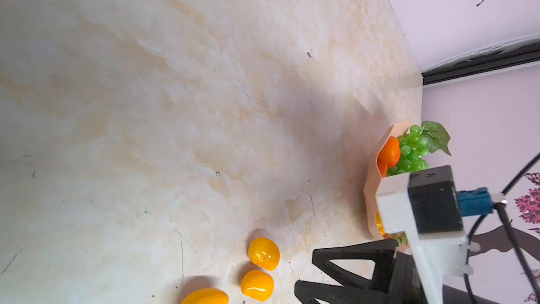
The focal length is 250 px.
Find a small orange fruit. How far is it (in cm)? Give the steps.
Pixel: (257, 285)
Opposite edges: (242, 278), (273, 291)
Size in the image = √((273 - 242)² + (291 - 278)²) = 34 px
True size ≈ 3.4 cm
Distance = focal length · true size / size in the image = 250 · 3.4 / 34 = 25.0 cm
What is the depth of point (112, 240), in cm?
16.8
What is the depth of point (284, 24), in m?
0.30
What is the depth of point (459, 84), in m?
0.82
